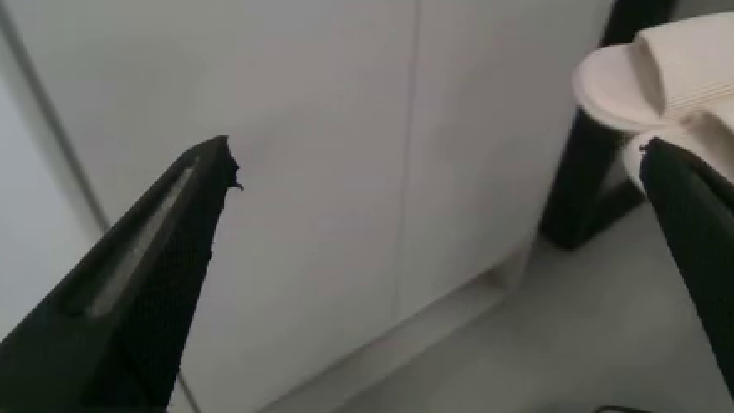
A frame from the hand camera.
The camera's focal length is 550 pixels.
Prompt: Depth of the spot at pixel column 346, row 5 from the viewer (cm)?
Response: 29.0

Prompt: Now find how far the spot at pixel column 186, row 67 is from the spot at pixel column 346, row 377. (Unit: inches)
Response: 18.2

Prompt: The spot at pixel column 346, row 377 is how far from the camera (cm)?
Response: 63.4

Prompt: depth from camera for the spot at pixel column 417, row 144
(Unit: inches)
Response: 15.9

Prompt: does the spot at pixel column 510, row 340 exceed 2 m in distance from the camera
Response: no

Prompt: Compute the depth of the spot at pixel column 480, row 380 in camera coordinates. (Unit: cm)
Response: 74.7

